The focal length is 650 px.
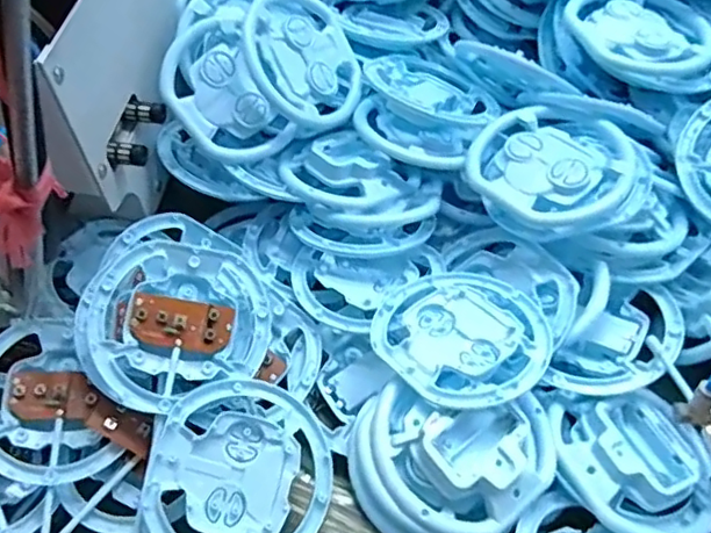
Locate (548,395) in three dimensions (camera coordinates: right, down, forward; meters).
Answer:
(0.123, 0.082, 0.424)

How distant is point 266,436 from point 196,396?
0.047 metres

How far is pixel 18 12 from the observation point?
204mm

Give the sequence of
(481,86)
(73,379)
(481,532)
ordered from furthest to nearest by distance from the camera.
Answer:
(481,86) → (73,379) → (481,532)

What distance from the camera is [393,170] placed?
483 millimetres

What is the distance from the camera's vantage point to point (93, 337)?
0.377 metres

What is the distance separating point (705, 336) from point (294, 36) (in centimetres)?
33.5

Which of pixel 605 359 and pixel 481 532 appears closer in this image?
pixel 481 532

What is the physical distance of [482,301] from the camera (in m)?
0.414

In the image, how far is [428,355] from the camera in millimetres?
393

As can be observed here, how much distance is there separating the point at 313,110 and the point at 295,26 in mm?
64

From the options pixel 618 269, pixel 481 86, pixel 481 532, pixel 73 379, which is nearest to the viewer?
pixel 481 532

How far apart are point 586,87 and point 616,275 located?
0.165 meters

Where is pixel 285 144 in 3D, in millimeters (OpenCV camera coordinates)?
(-52, -91, 479)

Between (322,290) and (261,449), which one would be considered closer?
(261,449)

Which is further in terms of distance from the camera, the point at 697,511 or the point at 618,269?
the point at 618,269

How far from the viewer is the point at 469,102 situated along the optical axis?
499 millimetres

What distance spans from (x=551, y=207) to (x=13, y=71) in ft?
1.044

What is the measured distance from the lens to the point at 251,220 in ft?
1.667

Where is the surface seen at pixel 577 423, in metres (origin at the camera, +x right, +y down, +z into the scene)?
(0.135, 0.095, 0.408)

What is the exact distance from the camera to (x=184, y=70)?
0.460m

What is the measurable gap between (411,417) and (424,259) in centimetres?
13.4

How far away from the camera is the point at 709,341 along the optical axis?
1.322ft
